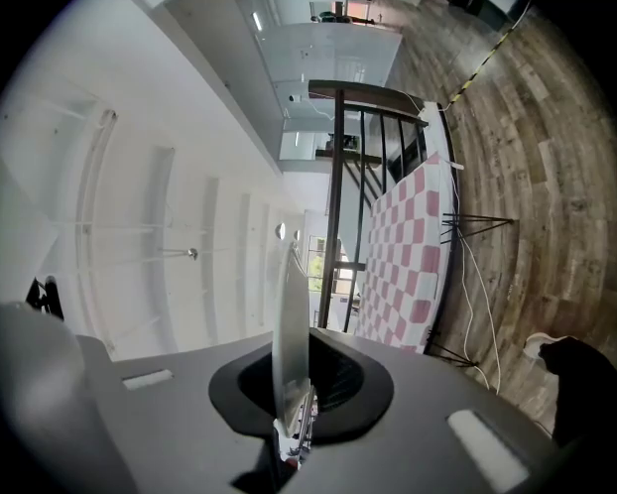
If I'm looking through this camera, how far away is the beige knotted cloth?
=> I don't see any beige knotted cloth in this image.
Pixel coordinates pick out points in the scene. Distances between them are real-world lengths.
how far is it point (398,322) to point (239,264)
=> 4.59 meters
Camera distance of the checked cloth?
=> 0.49 meters
How much distance separates the camera from point (249,255)?
=> 4.62 meters
